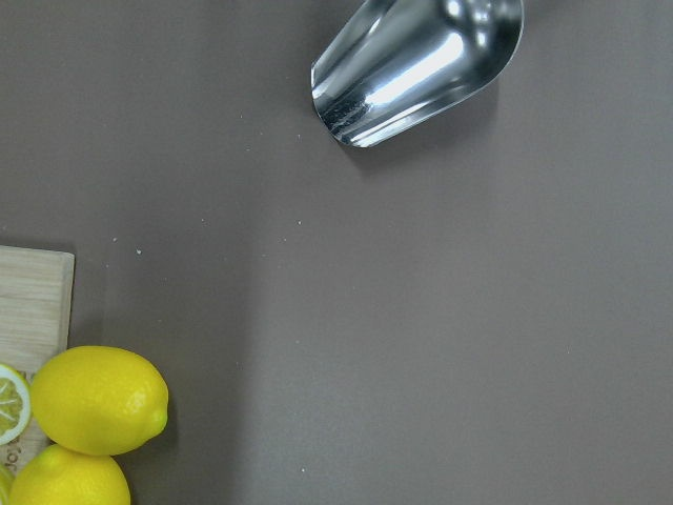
Give the depth of pixel (4, 244) relative to the camera. Tell me briefly.
Along the camera's viewing axis, pixel (4, 244) is 35.5 cm out.
Is it more than 60 cm from the camera to pixel (6, 435)? Reply YES or NO.
NO.
Need depth of pixel (288, 360) from the camera. Tell me briefly.
Pixel (288, 360) is at a depth of 35.7 cm.
What depth would a depth sensor at the camera report for pixel (237, 374)? Tell me briefly.
Pixel (237, 374) sits 35.7 cm from the camera.
What's the camera depth reading for pixel (317, 149)? Tell me briefly.
The photo places pixel (317, 149) at a depth of 35.6 cm.
Depth reading at pixel (168, 53)? Tell me briefly.
The distance from the camera to pixel (168, 53) is 35.5 cm.
Give the depth of pixel (495, 127) relative to the camera. Tell me briefly.
Along the camera's viewing axis, pixel (495, 127) is 35.7 cm out.
